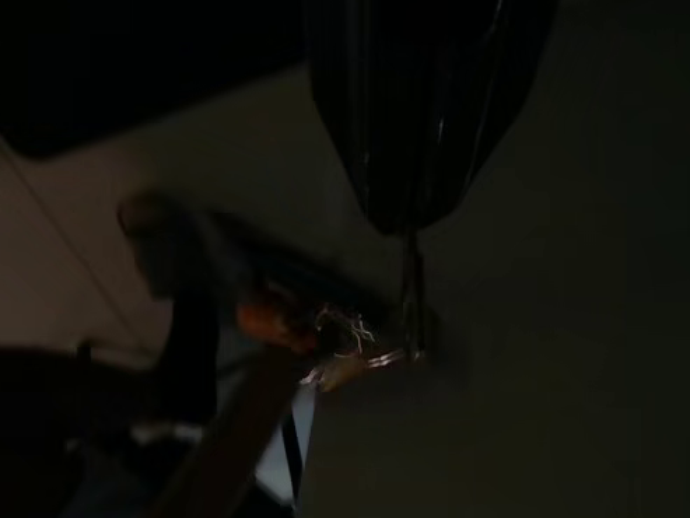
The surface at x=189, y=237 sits 894 mm from the camera.
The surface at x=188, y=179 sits 887 mm from the camera.
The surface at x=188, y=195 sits 902 mm from the camera.
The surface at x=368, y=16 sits 66 mm from the camera.
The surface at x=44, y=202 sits 919 mm from the camera.
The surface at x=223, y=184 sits 888 mm from the camera.
